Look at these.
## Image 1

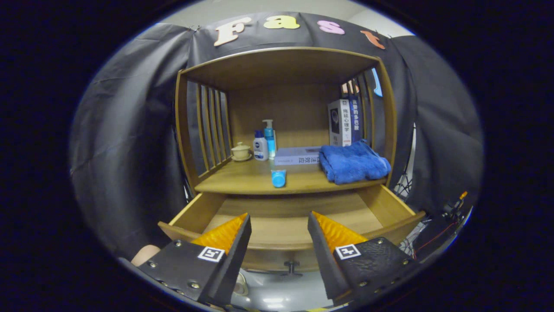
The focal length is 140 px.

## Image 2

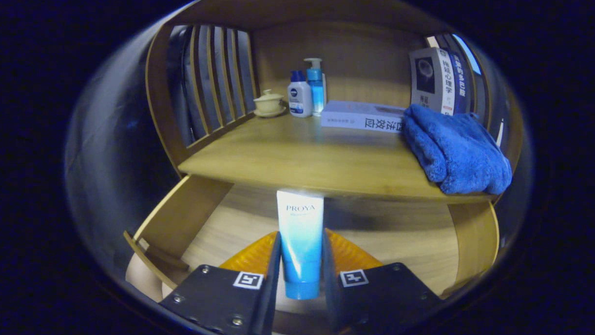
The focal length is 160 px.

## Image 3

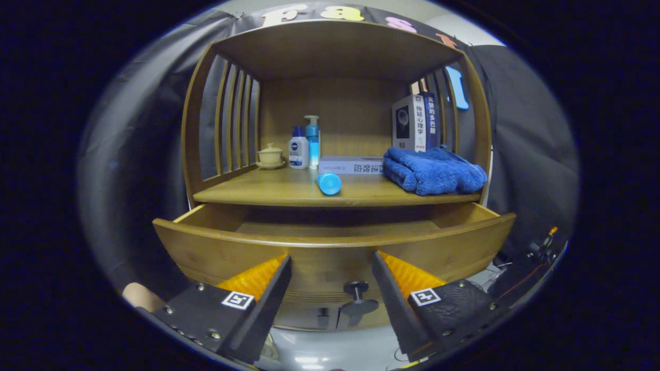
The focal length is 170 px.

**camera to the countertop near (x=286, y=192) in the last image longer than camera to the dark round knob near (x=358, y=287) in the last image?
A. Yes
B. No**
A.

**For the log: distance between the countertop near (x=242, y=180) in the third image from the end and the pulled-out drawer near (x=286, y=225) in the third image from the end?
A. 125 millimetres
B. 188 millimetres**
B.

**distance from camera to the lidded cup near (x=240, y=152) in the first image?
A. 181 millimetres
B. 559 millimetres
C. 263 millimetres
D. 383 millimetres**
B.

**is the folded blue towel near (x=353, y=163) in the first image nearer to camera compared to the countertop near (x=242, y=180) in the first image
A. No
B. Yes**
B.

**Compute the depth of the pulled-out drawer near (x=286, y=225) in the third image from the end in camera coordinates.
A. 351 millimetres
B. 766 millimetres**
A.

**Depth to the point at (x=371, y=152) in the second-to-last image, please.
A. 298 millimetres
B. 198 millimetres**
B.

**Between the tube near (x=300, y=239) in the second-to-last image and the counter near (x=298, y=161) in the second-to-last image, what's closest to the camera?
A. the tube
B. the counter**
A.

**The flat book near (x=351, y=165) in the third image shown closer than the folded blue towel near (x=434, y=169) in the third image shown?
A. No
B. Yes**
A.

